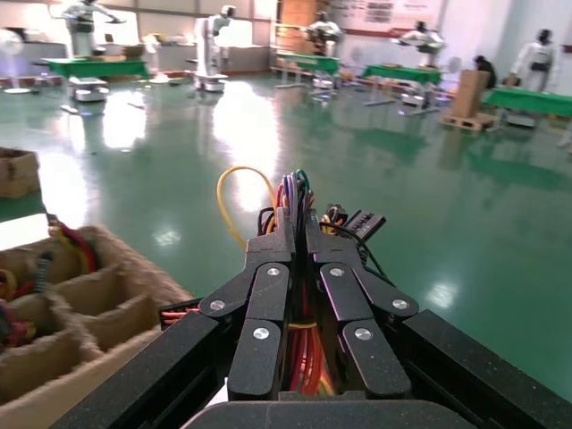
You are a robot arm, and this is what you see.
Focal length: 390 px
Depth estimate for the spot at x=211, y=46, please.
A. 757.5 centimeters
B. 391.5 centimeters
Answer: A.
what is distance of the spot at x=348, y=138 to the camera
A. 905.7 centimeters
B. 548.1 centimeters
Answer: B.
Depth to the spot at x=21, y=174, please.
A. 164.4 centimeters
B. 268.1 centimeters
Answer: B.
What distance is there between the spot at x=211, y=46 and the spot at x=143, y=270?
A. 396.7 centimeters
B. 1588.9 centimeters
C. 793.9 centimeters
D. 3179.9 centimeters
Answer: C.
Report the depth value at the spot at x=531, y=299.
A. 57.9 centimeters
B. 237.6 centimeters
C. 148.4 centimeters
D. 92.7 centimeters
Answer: B.
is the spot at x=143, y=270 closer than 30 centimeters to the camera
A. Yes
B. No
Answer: B.
